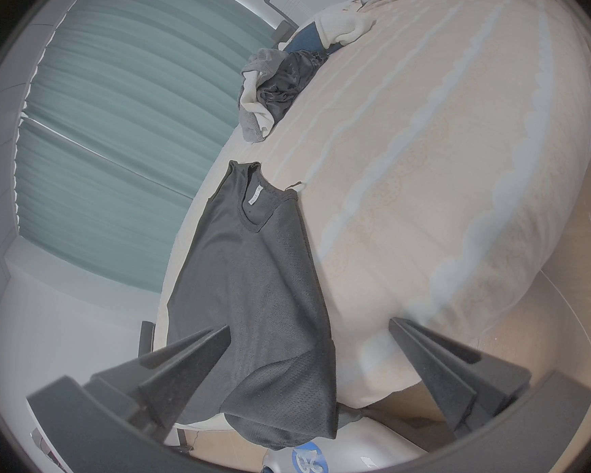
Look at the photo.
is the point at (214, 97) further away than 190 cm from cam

no

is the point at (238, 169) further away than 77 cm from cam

no

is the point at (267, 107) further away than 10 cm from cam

yes

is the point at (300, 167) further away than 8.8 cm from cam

yes

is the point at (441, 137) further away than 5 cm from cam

yes

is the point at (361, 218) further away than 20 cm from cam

no

